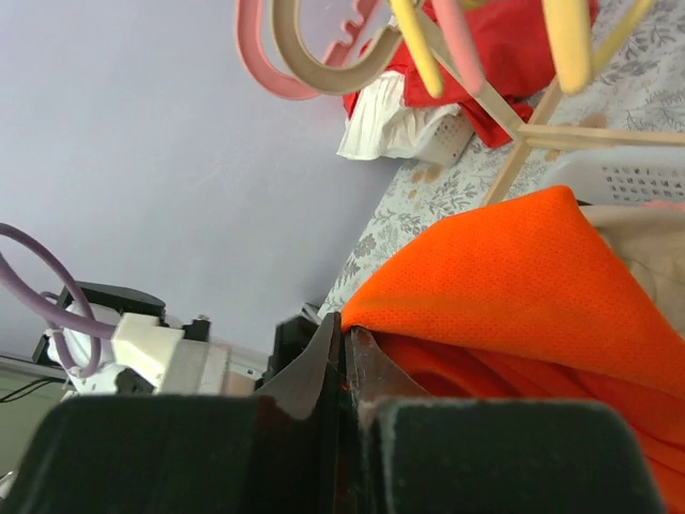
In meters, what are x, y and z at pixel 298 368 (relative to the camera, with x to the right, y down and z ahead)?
(-0.010, 0.023, 0.091)

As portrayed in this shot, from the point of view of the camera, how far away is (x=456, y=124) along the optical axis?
0.693 meters

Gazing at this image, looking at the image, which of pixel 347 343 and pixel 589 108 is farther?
pixel 589 108

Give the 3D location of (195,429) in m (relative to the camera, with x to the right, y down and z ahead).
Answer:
(-0.012, 0.013, 0.032)

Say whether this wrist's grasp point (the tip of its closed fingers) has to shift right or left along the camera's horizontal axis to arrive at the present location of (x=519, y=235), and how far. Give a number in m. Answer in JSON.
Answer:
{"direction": "right", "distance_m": 0.059}

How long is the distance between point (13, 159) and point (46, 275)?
19.7 cm

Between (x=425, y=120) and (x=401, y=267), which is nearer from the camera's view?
(x=401, y=267)

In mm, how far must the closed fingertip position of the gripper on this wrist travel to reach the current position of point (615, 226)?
285

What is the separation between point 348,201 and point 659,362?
80.1cm

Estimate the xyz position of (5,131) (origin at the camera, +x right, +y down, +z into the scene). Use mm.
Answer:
(-526, -202, 640)

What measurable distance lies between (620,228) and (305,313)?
0.704m

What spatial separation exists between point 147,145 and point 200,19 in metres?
0.228

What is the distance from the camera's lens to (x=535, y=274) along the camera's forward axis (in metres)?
0.136

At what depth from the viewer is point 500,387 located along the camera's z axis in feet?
0.478

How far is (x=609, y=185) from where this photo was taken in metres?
0.439

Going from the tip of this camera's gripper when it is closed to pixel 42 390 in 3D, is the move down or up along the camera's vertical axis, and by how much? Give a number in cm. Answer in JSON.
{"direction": "down", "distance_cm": 21.1}

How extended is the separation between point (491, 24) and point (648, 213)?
42.9 centimetres

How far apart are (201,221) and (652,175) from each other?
70.2 centimetres

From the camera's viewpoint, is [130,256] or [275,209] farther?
[275,209]

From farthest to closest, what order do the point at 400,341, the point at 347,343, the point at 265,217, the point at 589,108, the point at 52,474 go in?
the point at 265,217 > the point at 589,108 > the point at 400,341 > the point at 347,343 > the point at 52,474

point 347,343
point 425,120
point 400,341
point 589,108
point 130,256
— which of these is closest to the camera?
point 347,343

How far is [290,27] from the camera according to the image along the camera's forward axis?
0.225 meters

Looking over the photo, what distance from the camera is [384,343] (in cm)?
13.6

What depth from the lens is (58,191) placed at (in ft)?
2.275

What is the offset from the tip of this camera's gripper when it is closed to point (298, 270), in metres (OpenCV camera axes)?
(-0.105, 0.000, 0.771)

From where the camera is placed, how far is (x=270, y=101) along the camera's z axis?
2.561 ft

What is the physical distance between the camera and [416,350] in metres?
0.138
